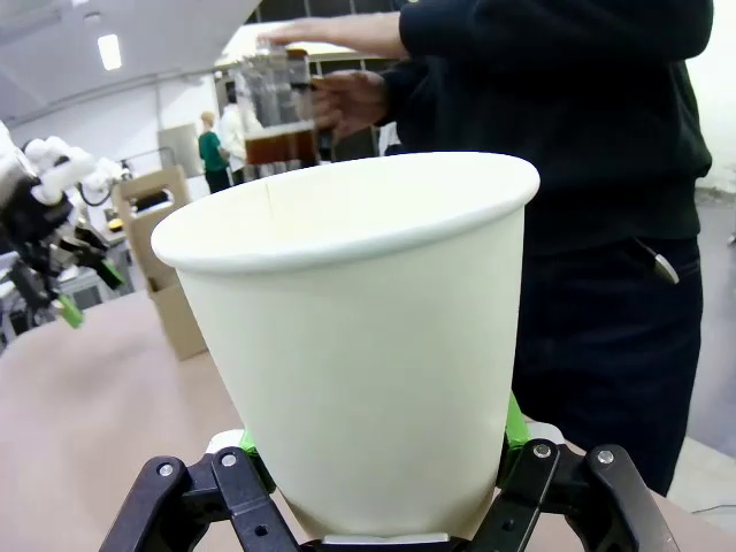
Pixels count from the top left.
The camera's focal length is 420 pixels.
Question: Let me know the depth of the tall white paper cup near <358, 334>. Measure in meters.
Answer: around 0.064 m

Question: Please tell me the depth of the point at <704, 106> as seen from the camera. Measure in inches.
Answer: around 139.1 in

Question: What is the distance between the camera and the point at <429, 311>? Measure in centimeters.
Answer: around 6.4 cm

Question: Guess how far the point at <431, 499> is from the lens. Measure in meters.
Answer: around 0.086 m

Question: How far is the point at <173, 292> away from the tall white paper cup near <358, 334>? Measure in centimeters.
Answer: around 44.6 cm

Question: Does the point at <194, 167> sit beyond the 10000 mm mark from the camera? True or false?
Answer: false

